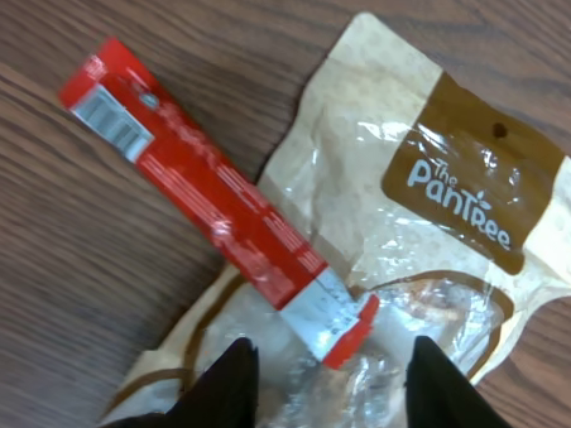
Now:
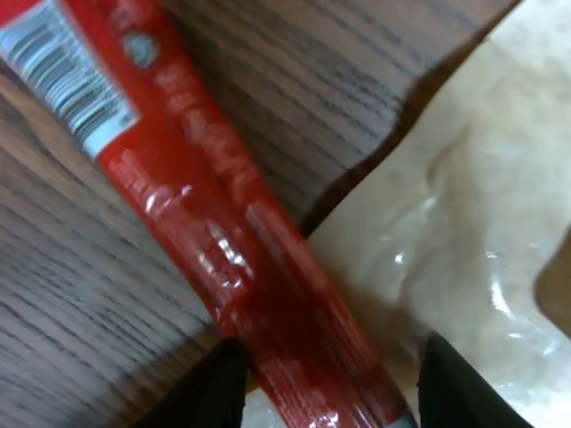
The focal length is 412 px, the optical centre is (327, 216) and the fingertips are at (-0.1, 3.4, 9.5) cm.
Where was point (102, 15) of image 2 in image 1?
[128, 87]
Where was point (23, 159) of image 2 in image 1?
[94, 171]
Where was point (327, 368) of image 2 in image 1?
[277, 251]
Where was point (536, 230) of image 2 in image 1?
[375, 152]
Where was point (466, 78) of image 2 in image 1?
[319, 80]
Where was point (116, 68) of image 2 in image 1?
[137, 113]
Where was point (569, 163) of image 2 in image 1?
[385, 113]
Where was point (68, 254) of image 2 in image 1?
[124, 223]
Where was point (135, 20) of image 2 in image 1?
[145, 85]
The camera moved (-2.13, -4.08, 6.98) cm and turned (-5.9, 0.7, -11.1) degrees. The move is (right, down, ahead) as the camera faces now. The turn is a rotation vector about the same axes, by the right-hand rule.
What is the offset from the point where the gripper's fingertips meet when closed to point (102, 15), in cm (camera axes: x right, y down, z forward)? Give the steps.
In image 1: (128, 87)
Lens distortion: small
With the camera's turn undone = (128, 87) rotated by (5.9, -0.7, 11.1) degrees = (147, -1)
Shift in x = 147 − 102 = 45 px
Pixels from centre = 147 − 327 = -180 px
Depth = (focal length × move right − pixels from centre × move ahead) ÷ shift = (412 × (-2.13) − (-180) × 6.98) ÷ 45 = (-877.56 − (-1256.4)) ÷ 45 = 378.84 ÷ 45 = 8.4 cm
Right of the camera = (x − centre x) × depth ÷ focal length = (102 − 327) × 8.4 ÷ 412 = -4.6 cm
Down from the camera = (y − centre y) × depth ÷ focal length = (15 − 216) × 8.4 ÷ 412 = -4.1 cm
Offset = (right, down, depth) − fingertips = (-4.6, -4.1, 8.4) − (-0.1, 3.4, 9.5) = (-4.5, -7.5, -1.1) cm
Would closing now pinch that exact spot? no
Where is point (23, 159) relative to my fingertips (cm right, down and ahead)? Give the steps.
In image 1: (94, 171)
Lens distortion: small
With the camera's turn undone = (94, 171) rotated by (5.9, -0.7, 11.1) degrees = (100, 81)
Shift in y = 81 − 159 = -78 px
Pixels from centre = 81 − 216 = -135 px
Depth = (focal length × move down − pixels from centre × move ahead) ÷ shift = (412 × (-4.08) − (-135) × 6.98) ÷ (-78) = (-1680.96 − (-942.3)) ÷ (-78) = -738.66 ÷ (-78) = 9.5 cm
Right of the camera = (x − centre x) × depth ÷ focal length = (23 − 327) × 9.5 ÷ 412 = -7.0 cm
Down from the camera = (y − centre y) × depth ÷ focal length = (159 − 216) × 9.5 ÷ 412 = -1.3 cm
Offset = (right, down, depth) − fingertips = (-7.0, -1.3, 9.5) − (-0.1, 3.4, 9.5) = (-6.9, -4.7, 0.0) cm
Would closing now pinch that exact spot? no
